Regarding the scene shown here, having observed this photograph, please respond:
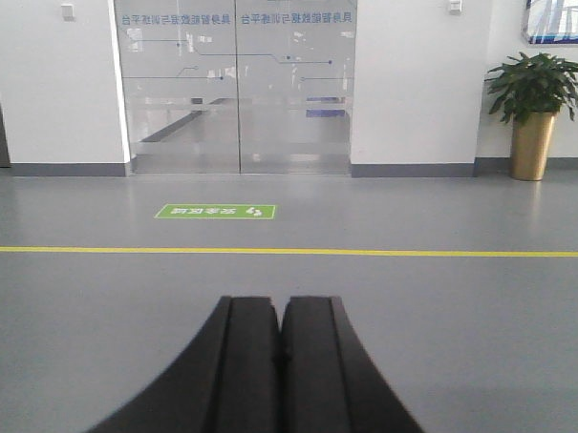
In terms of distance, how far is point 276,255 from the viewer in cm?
230.0

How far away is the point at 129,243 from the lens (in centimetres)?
242.6

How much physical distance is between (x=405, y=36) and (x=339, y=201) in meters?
1.31

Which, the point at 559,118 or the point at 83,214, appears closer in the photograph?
the point at 83,214

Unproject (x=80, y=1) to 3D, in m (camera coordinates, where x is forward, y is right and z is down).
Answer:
(3.256, -1.467, -1.520)

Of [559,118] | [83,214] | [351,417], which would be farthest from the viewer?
[559,118]

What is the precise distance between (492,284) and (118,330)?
1.49m

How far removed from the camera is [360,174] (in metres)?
3.66

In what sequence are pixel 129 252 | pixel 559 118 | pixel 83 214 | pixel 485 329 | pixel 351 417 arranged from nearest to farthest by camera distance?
pixel 351 417 < pixel 485 329 < pixel 129 252 < pixel 83 214 < pixel 559 118

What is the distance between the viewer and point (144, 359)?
5.089 ft

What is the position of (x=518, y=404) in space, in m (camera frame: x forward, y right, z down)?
(1.377, 0.633, 0.521)

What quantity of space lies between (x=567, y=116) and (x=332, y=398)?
4.17 m

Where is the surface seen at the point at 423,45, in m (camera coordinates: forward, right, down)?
(3.368, 0.953, -1.218)

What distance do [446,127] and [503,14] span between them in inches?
35.66

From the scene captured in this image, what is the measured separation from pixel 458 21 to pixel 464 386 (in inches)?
107.23

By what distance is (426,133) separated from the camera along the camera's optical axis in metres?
3.56

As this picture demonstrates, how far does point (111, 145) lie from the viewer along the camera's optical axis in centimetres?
356.7

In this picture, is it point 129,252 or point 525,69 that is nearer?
point 129,252

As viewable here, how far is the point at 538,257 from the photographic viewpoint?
2.29 m

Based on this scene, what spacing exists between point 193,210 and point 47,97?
156.8cm

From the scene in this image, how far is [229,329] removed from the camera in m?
0.12

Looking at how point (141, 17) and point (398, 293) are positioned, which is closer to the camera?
point (398, 293)

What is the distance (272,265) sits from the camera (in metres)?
2.19
